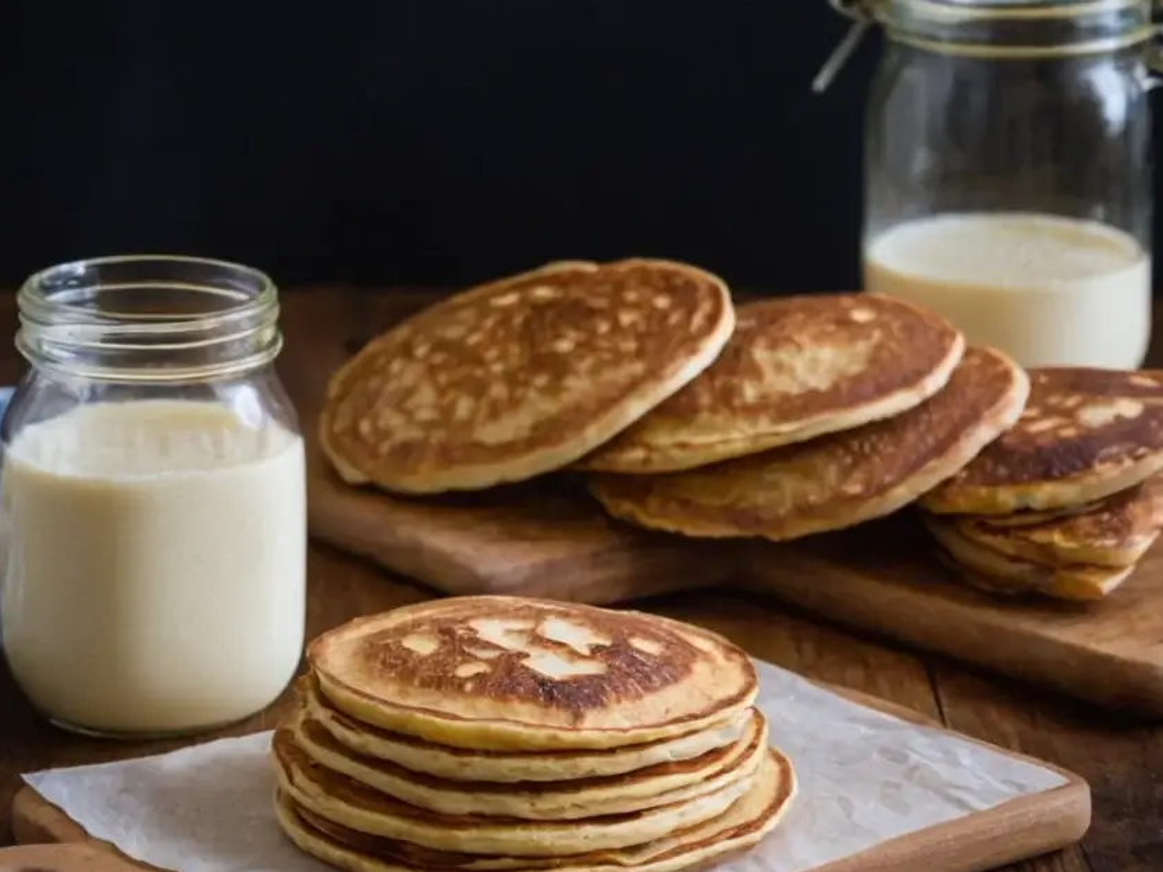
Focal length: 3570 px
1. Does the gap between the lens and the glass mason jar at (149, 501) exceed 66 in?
No
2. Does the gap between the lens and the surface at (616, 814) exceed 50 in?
No
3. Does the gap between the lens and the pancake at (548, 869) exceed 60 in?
No
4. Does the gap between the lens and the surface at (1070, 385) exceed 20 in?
Yes
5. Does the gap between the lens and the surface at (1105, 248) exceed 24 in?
Yes
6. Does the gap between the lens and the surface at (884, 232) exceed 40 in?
Yes
